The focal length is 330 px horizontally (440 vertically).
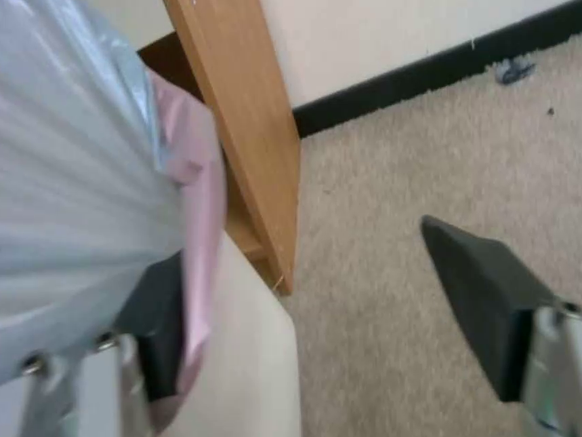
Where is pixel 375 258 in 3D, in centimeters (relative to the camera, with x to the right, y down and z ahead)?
(11.4, 4.0, 44.7)

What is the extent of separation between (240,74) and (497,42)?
19.27 inches

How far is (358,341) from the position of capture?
1.262 ft

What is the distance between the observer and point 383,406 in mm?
331

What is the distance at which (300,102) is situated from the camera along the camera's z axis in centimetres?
68.4

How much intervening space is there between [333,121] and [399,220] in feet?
0.912

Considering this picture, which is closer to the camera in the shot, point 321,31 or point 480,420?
point 480,420

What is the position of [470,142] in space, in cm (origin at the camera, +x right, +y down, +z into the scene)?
(28.2, -8.9, 51.2)

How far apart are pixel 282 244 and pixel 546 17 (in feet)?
1.828

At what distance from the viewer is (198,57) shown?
0.319 meters

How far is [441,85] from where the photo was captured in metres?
0.636

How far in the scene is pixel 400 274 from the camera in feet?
1.370

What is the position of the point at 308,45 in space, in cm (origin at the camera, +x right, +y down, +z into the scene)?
(3.4, -24.6, 62.3)

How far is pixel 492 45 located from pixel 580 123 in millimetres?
201

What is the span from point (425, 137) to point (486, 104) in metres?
0.112

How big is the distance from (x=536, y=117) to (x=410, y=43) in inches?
9.04

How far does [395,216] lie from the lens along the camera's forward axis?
47.7cm

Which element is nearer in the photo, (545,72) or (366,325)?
(366,325)

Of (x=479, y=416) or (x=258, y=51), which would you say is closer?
(x=479, y=416)

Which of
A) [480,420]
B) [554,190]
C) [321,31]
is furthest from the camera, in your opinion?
[321,31]

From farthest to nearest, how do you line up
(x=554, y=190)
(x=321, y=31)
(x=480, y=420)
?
1. (x=321, y=31)
2. (x=554, y=190)
3. (x=480, y=420)

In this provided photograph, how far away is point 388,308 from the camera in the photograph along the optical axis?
0.396m

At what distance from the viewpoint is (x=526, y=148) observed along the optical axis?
0.465m
